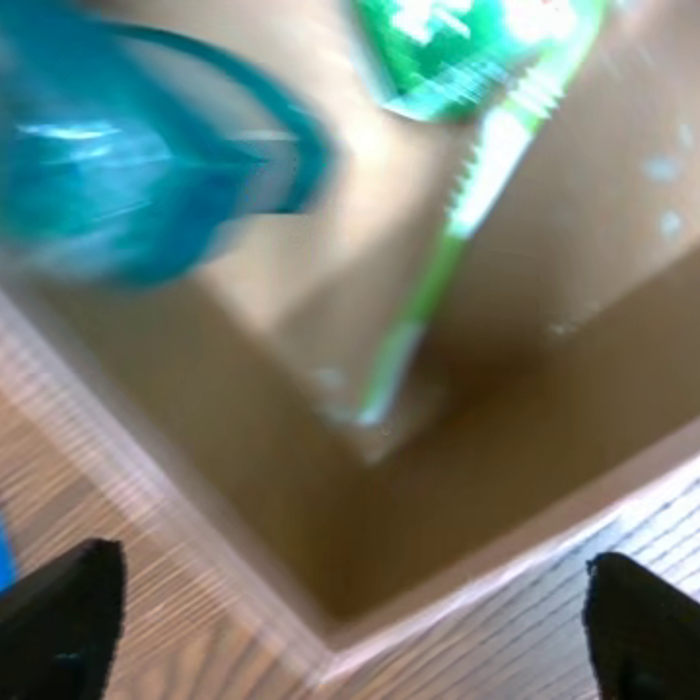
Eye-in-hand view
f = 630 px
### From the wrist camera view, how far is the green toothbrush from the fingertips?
15.7 cm.

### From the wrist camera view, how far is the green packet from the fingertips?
16.3 cm.

